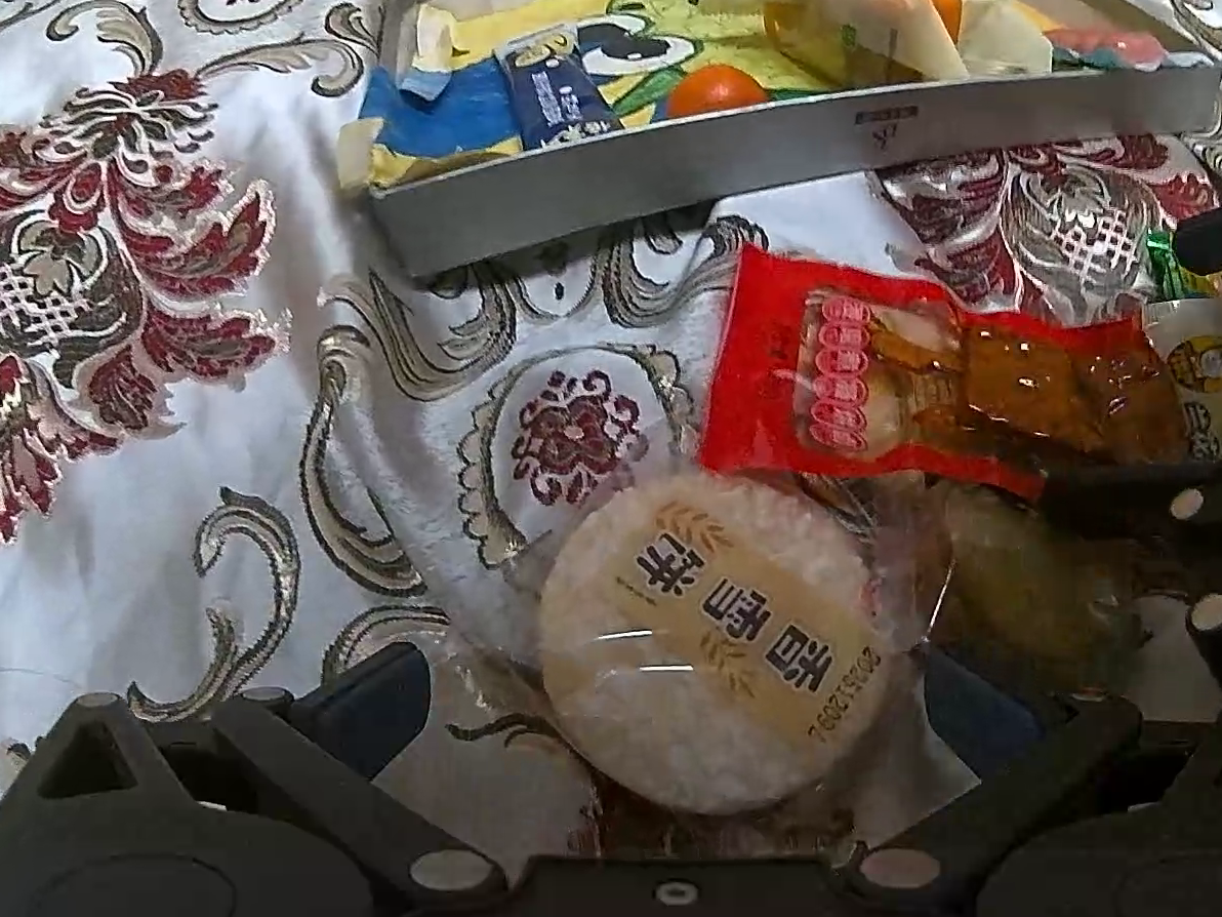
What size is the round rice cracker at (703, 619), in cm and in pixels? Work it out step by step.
Physical size ≈ 6.9 cm
Edges: (648, 479), (776, 801)
Size in the image = sqrt((776 - 648)^2 + (801 - 479)^2) = 347 px
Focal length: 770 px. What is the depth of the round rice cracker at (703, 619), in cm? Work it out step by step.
Depth = focal length * physical size / size in the image = 770 * 6.9 / 347 = 15.3 cm
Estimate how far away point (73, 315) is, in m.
0.173
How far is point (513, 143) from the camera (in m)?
0.268
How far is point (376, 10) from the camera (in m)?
0.297
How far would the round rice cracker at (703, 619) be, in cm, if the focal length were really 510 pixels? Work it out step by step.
Depth = focal length * physical size / size in the image = 510 * 6.9 / 347 = 10.1 cm
